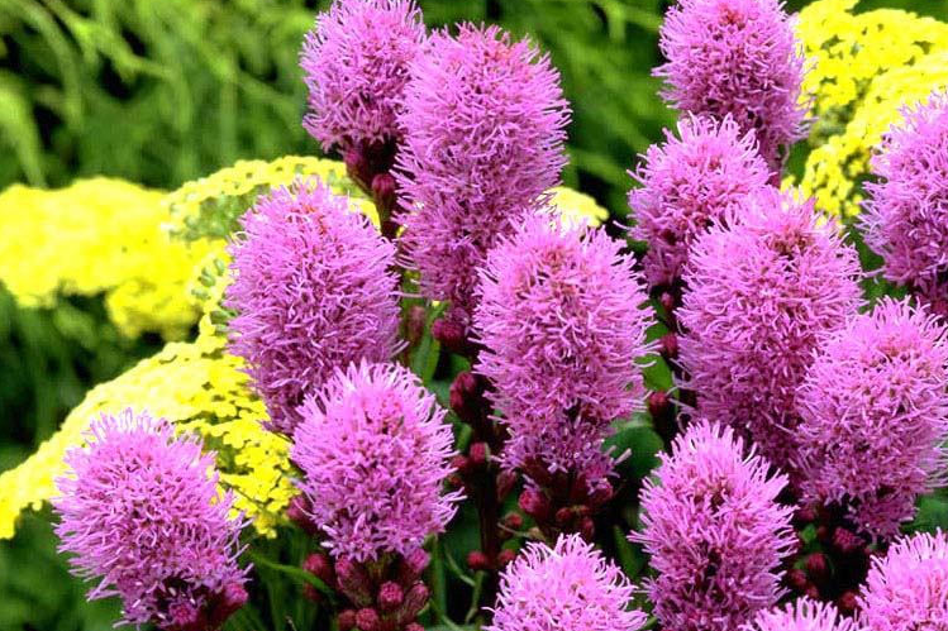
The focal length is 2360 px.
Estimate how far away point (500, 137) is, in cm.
67.7
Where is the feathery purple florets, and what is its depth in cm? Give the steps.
Location: (475, 151)
Endpoints: (439, 297), (500, 29)
Apparent size = sqrt((500 - 439)^2 + (297 - 29)^2) = 275 px
Physical size: about 8.0 cm
Depth = focal length * physical size / apparent size = 2360 * 8.0 / 275 = 68.7 cm
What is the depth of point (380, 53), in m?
0.713
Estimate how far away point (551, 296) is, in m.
0.643
